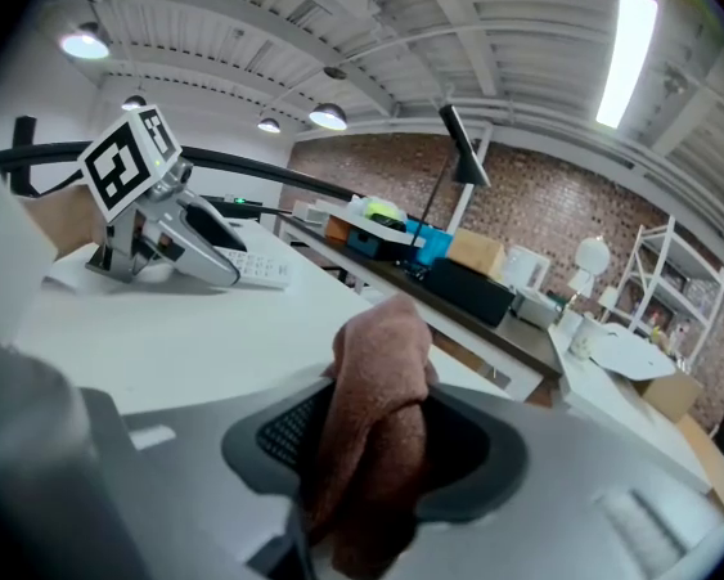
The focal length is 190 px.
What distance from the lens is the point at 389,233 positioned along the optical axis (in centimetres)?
51.2

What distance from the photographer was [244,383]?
0.370 ft

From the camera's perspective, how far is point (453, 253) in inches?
17.57

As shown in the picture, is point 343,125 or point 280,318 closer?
point 280,318

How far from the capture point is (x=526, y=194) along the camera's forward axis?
1689 mm

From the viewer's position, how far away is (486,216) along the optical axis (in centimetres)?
205.7

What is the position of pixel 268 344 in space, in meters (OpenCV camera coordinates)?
(-0.079, 0.045, 0.152)

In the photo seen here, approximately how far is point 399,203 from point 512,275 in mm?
2532

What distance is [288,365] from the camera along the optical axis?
0.14 m

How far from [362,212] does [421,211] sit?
2.33m

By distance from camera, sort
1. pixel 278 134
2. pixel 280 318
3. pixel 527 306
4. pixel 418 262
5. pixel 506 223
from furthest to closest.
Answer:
pixel 278 134, pixel 506 223, pixel 418 262, pixel 527 306, pixel 280 318

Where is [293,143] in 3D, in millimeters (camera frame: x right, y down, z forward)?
(-2134, -4464, 4949)

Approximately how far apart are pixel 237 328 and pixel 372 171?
3795mm

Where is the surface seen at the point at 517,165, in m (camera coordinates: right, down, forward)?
(1.863, -1.515, 1.686)

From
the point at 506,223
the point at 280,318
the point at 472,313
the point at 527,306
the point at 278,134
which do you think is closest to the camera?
the point at 280,318

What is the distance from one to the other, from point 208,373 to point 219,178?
6.44 metres

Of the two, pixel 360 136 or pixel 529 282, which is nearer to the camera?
pixel 529 282

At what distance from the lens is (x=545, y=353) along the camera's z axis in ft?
1.01

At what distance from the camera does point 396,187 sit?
2922mm

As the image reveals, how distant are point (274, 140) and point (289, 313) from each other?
21.639 feet

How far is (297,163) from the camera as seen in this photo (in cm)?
501.4

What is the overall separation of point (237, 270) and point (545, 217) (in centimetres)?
271.7

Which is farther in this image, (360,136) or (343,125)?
(360,136)
